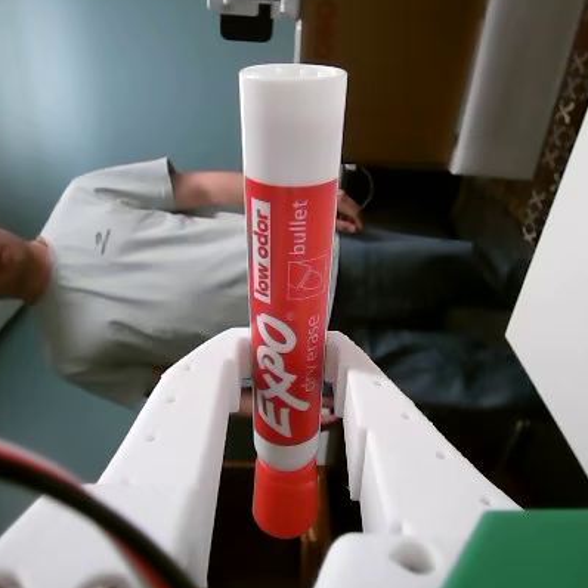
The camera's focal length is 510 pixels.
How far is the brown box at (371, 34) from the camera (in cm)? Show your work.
True size ≈ 25.4 cm
Opposite edges: (301, 28), (475, 43)
Size in the image = √((475 - 301)² + (43 - 28)²) = 175 px
Distance from the camera = focal length × true size / size in the image = 510 × 25.4 / 175 = 74.0 cm
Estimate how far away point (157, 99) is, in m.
2.920
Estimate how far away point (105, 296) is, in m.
0.892
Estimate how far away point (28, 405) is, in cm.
297.7
